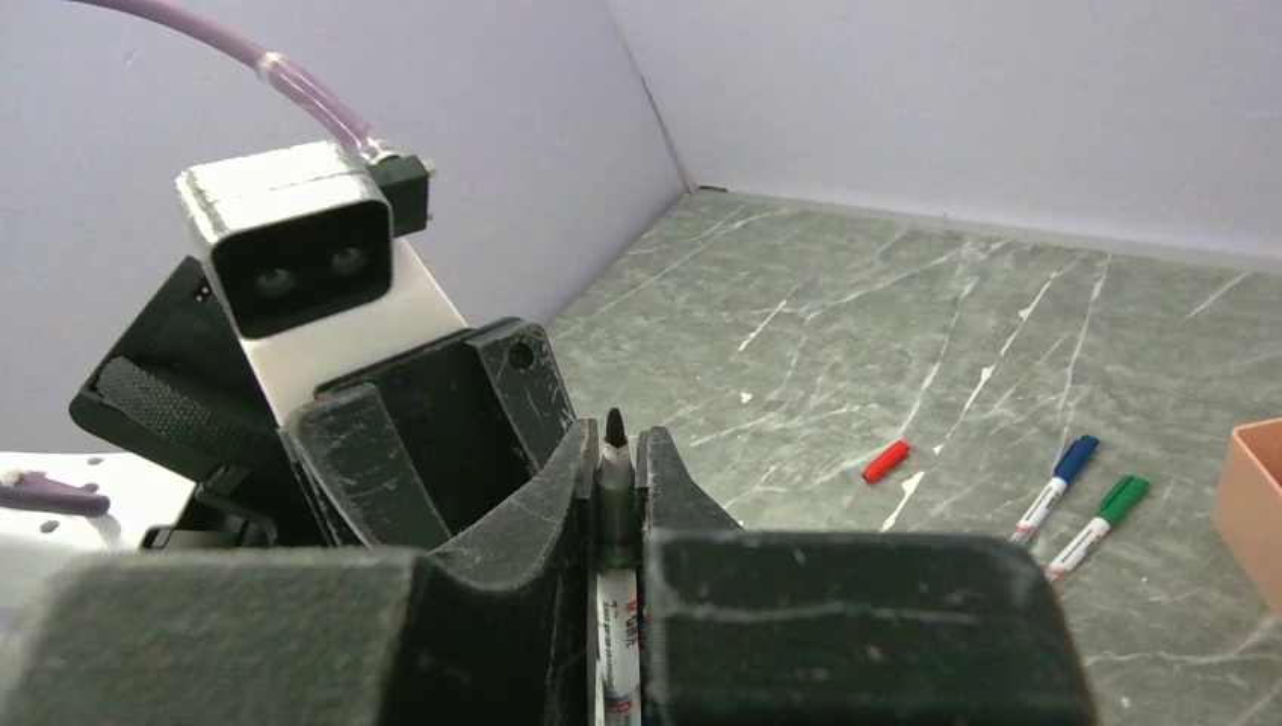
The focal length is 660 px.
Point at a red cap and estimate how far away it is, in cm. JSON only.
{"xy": [897, 452], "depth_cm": 51.0}
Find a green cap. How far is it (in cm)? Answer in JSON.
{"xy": [1128, 492], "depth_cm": 42.0}
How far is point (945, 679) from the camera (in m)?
0.030
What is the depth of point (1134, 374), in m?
0.483
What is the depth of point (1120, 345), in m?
0.504
